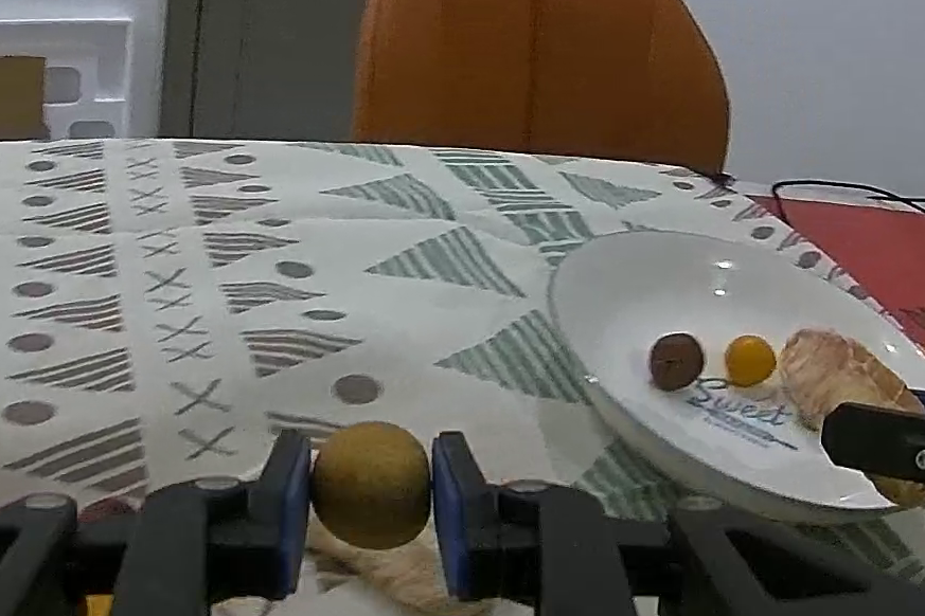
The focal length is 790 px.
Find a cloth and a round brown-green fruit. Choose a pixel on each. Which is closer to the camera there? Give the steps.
Cloth: at (96, 318), depth ≈ 32.2 cm
Round brown-green fruit: at (373, 466), depth ≈ 13.3 cm
Comparison: 13.3 < 32.2
Answer: round brown-green fruit
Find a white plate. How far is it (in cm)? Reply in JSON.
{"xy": [626, 289], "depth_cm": 36.9}
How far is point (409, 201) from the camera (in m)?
0.46
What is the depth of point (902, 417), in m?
0.17
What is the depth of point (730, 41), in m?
1.23
